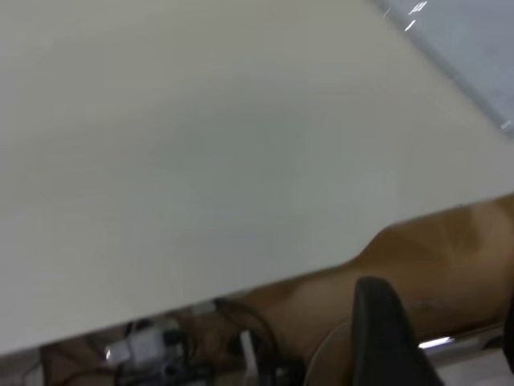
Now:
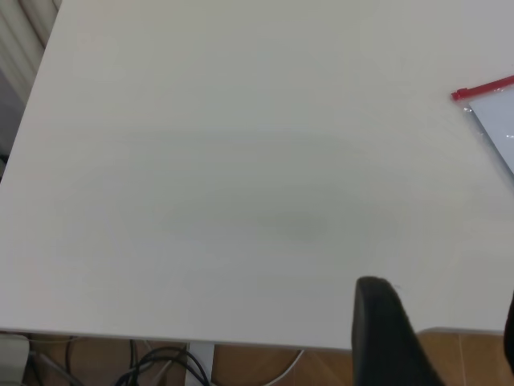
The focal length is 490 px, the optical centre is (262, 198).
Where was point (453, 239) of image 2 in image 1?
[385, 131]
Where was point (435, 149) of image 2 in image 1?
[347, 40]
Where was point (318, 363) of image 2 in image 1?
hidden
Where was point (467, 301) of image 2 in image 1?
[411, 188]
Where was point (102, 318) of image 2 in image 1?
[77, 321]
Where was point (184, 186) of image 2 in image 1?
[107, 163]
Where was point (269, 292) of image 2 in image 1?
[227, 242]
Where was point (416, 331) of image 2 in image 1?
[372, 233]
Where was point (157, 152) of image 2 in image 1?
[65, 135]
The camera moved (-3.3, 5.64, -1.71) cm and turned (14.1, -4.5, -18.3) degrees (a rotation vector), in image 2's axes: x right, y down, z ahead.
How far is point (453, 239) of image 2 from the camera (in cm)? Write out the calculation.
Same point in image 1: (385, 131)
Lens distortion: small
Without the rotation = (385, 131) rotated by (-14.1, 4.5, 18.3) degrees = (423, 300)
Shift in y = 300 − 239 = 61 px
Pixels from centre = 300 − 198 = 102 px
Depth = (focal length × move down − pixels from centre × move ahead) / shift = (490 × 5.64 − 102 × (-1.71)) / 61 = (2763.6 − (-174.42)) / 61 = 2938.02 / 61 = 48.2 cm
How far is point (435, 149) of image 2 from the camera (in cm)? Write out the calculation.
Same point in image 1: (347, 40)
Lens distortion: small
Without the rotation = (347, 40) rotated by (-14.1, 4.5, 18.3) degrees = (408, 201)
Shift in y = 201 − 149 = 52 px
Pixels from centre = 201 − 198 = 3 px
Depth = (focal length × move down − pixels from centre × move ahead) / shift = (490 × 5.64 − 3 × (-1.71)) / 52 = (2763.6 − (-5.13)) / 52 = 2768.73 / 52 = 53.2 cm
